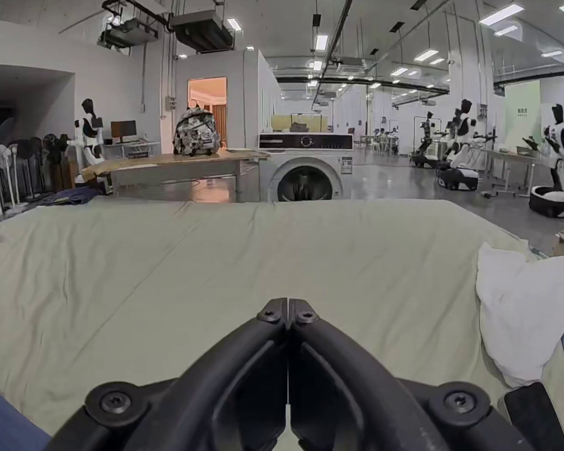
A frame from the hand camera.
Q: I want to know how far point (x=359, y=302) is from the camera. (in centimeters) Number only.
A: 42.0
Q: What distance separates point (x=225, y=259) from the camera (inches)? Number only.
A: 22.7
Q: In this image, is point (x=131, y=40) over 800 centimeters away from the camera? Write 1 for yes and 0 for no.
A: 0
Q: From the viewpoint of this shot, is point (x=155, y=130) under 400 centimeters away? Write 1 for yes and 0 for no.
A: 0
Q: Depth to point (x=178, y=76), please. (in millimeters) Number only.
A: 5598
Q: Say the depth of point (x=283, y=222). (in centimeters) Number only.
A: 79.7
